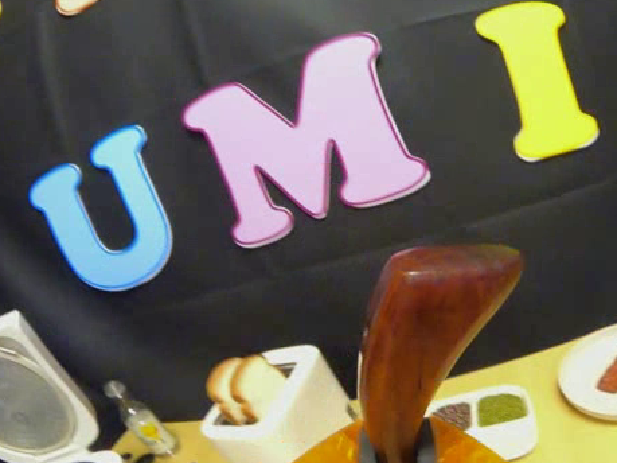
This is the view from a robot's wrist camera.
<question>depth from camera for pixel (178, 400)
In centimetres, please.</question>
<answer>87.7</answer>
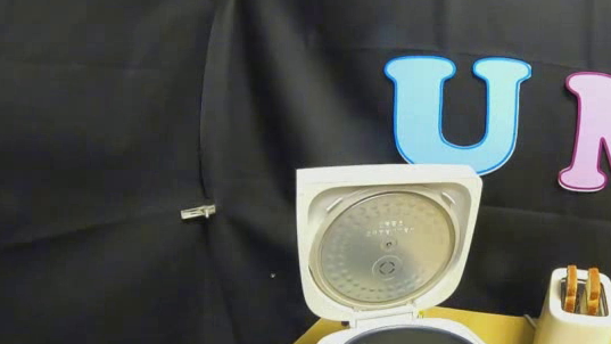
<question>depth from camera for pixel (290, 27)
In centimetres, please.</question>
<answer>92.1</answer>
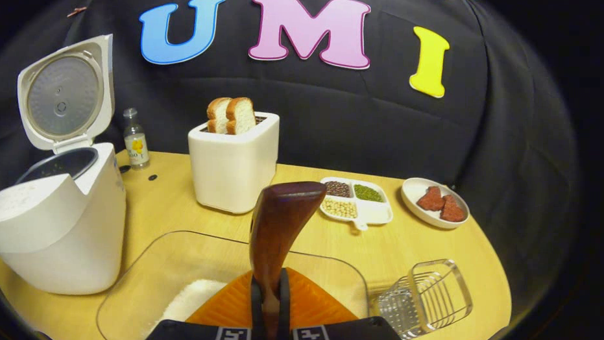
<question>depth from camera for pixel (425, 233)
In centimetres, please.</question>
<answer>34.5</answer>
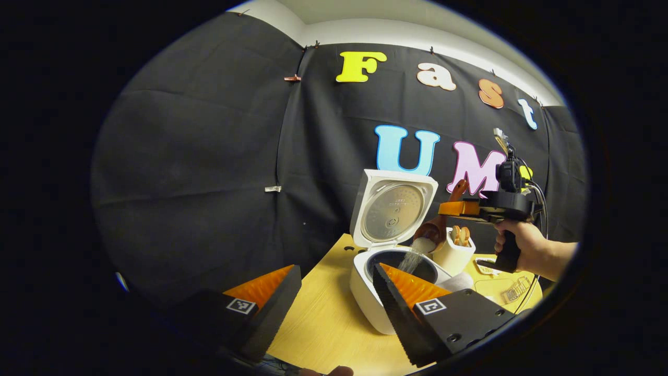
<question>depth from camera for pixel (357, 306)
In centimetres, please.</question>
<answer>37.3</answer>
